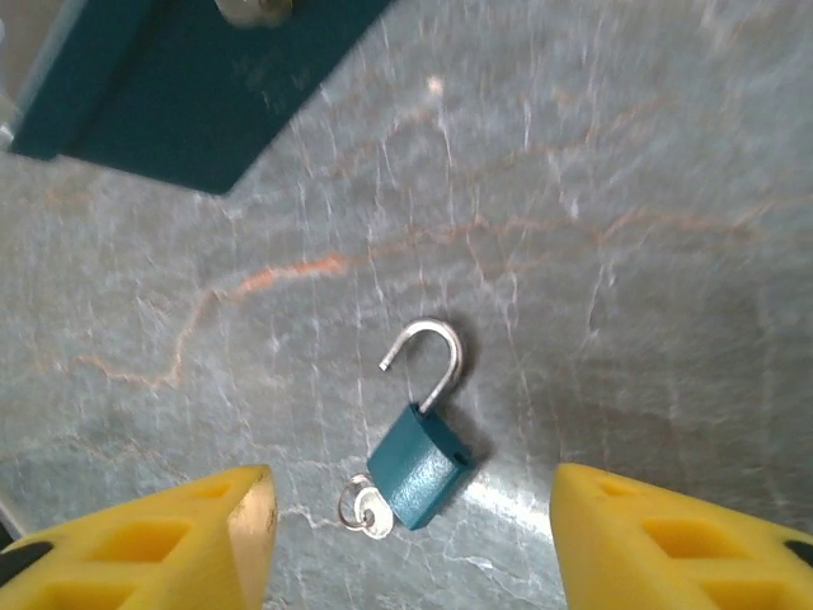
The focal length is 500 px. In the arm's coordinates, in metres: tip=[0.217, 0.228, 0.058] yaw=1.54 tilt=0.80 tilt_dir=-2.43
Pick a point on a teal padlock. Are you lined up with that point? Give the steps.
Teal padlock: pixel (419, 470)
Spot straight below the gripper: (508, 449)
Error right in the image: about -0.021 m
Error up in the image: about -0.006 m
Image right, in the arm's axes = (cos(yaw), sin(yaw)) = (cos(1.54), sin(1.54)) = (0.031, 1.000)
Image up, in the arm's axes = (-sin(yaw), cos(yaw)) = (-1.000, 0.031)
Move = error right * image right + error up * image up = -0.021 * (0.031, 1.000) + (-0.006) * (-1.000, 0.031) = (0.005, -0.021) m
Target = tip + move = (0.217, 0.228) + (0.005, -0.021) = (0.222, 0.207) m
Length of the move = sqrt(0.005^2 + (-0.021)^2) = 0.022 m
Lined up (within 0.02 m)? 0.022 >= 0.02, so no
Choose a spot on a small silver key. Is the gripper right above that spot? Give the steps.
Small silver key: pixel (374, 512)
Spot straight below the gripper: (508, 449)
Error right in the image: about -0.043 m
Error up in the image: about -0.022 m
Image right, in the arm's axes = (cos(yaw), sin(yaw)) = (cos(1.54), sin(1.54)) = (0.031, 1.000)
Image up, in the arm's axes = (-sin(yaw), cos(yaw)) = (-1.000, 0.031)
Move = error right * image right + error up * image up = -0.043 * (0.031, 1.000) + (-0.022) * (-1.000, 0.031) = (0.021, -0.044) m
Target = tip + move = (0.217, 0.228) + (0.021, -0.044) = (0.238, 0.184) m
Length of the move = sqrt(0.021^2 + (-0.044)^2) = 0.049 m
Lined up (within 0.02 m)? 0.049 >= 0.02, so no
